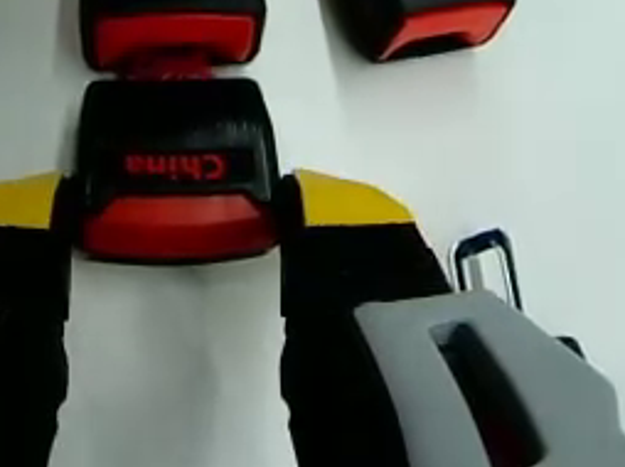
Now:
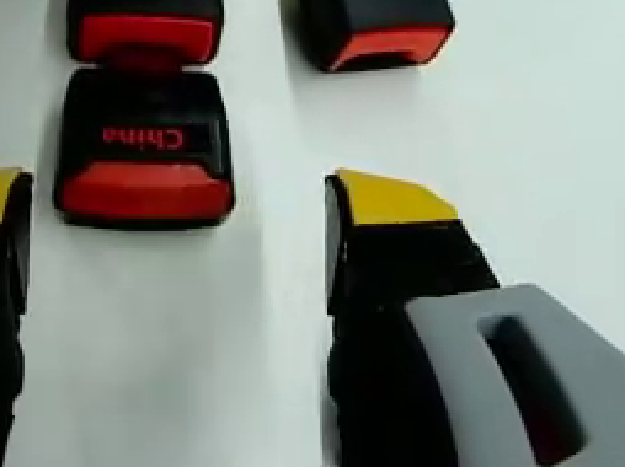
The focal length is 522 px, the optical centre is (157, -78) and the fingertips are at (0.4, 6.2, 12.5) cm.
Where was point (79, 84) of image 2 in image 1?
[95, 99]
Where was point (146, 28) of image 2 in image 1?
[173, 27]
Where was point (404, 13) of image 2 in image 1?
out of view
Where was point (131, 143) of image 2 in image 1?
[161, 173]
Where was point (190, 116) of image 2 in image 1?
[228, 133]
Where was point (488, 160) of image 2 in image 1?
[546, 142]
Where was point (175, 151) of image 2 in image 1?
[215, 181]
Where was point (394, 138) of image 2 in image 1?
[451, 128]
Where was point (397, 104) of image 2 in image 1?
[453, 90]
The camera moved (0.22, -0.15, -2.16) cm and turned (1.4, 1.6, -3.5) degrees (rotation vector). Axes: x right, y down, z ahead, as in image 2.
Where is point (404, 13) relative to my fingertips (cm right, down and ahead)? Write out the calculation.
Same point in image 1: out of view, so can't triangulate
Depth: about 16.6 cm
Right of the camera: about 8.6 cm
Down from the camera: about 3.2 cm
Offset = (right, down, depth) - fingertips = (8.6, 3.2, 16.6) - (0.4, 6.2, 12.5) = (8.2, -3.0, 4.1) cm
Between the fingers? no
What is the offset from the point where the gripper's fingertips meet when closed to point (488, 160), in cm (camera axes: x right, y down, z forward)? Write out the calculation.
Same point in image 1: (546, 142)
Lens distortion: too large to triangulate
Depth: about 15.8 cm
Right of the camera: about 12.9 cm
Down from the camera: about 9.3 cm
Offset = (right, down, depth) - fingertips = (12.9, 9.3, 15.8) - (0.4, 6.2, 12.5) = (12.5, 3.1, 3.3) cm
Between the fingers? no
